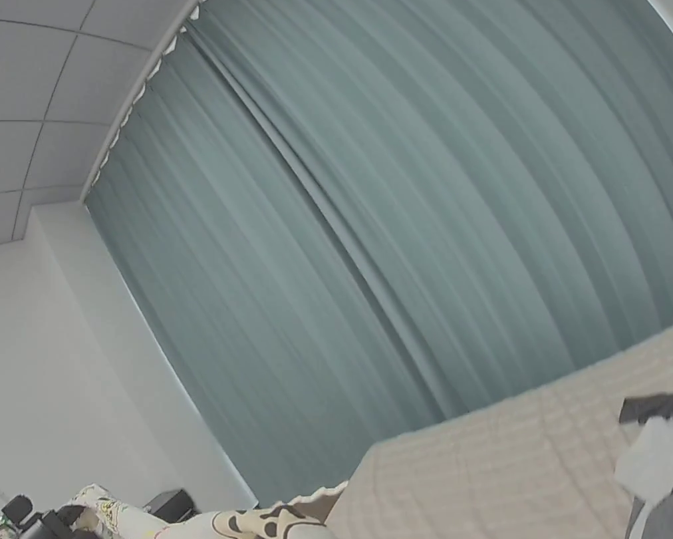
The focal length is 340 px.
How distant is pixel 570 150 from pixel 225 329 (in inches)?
76.14

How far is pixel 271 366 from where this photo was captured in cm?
189.1

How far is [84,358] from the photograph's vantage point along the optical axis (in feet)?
6.616

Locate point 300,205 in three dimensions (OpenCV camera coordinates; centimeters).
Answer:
(-16.6, -30.8, 168.0)

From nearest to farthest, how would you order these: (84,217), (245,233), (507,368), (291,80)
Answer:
(507,368) < (291,80) < (245,233) < (84,217)

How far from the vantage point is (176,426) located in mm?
2050

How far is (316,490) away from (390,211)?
1704 mm

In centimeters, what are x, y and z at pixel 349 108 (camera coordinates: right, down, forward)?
(7.1, -71.4, 152.1)

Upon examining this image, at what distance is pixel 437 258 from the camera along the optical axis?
146.0 cm

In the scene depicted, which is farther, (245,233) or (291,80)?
(245,233)

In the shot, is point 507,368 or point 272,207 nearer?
point 507,368

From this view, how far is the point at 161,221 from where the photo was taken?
2.109 m

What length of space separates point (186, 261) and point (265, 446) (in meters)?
1.313

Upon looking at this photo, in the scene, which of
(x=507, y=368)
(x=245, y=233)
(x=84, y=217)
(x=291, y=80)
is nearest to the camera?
(x=507, y=368)

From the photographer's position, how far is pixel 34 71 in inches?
53.27

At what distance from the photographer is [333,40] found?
1.497m

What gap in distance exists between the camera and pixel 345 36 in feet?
4.837

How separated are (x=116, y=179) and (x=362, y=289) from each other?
2011 millimetres

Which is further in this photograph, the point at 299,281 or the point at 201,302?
the point at 201,302

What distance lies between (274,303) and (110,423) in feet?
5.126

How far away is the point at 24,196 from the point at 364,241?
8.038 feet

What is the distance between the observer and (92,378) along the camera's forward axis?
200.8 cm

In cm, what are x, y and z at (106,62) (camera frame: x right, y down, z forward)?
(-128.5, -131.5, 168.0)
